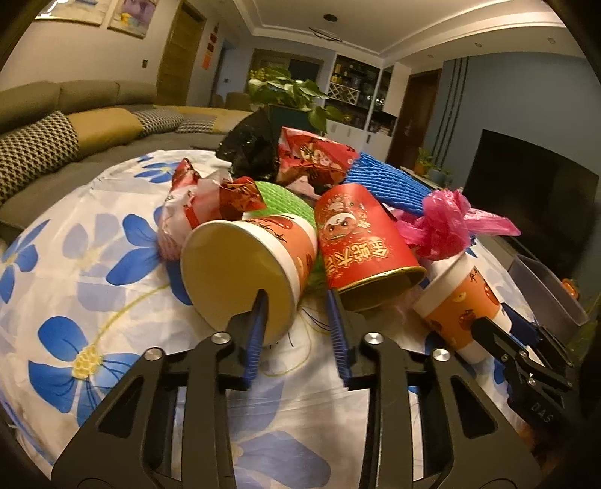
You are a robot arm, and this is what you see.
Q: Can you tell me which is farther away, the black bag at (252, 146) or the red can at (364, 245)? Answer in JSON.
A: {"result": "black bag"}
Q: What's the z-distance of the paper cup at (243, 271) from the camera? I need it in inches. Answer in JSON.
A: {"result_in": 4.2}
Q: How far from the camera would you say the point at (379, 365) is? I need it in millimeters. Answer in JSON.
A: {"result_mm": 62}
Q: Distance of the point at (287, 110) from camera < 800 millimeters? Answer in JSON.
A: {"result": true}
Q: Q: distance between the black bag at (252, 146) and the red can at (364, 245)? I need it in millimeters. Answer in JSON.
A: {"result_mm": 212}
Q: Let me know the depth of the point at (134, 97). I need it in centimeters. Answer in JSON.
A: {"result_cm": 134.1}
